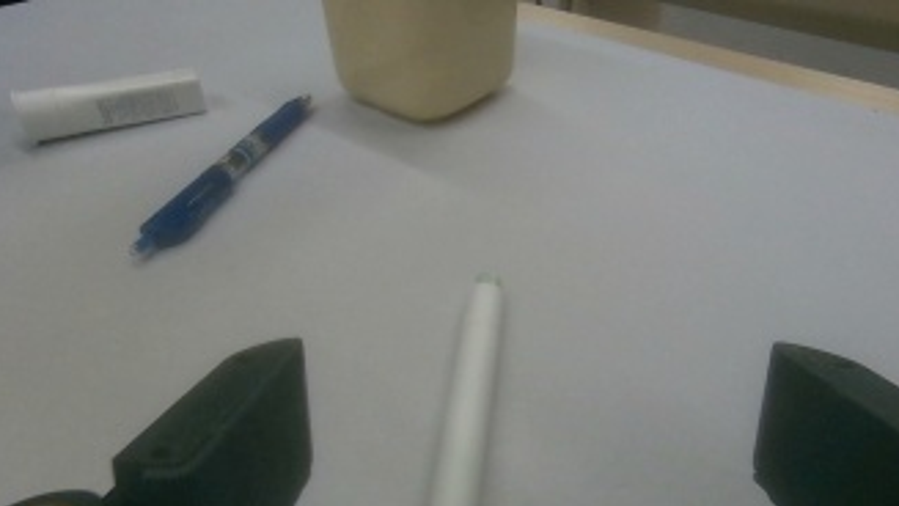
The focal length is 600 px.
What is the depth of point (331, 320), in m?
0.22
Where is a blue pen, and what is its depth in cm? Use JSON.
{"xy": [180, 215], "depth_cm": 24.9}
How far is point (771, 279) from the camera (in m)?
0.23
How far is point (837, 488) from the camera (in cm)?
8.0
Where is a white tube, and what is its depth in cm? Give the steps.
Location: (111, 103)
Endpoints: (106, 82), (112, 128)
Span in the image = √((112 − 106)² + (128 − 82)²) = 46 px
Actual span ≈ 2.3 cm
Depth = focal length × actual span / span in the image = 600 × 2.3 / 46 = 30.0 cm
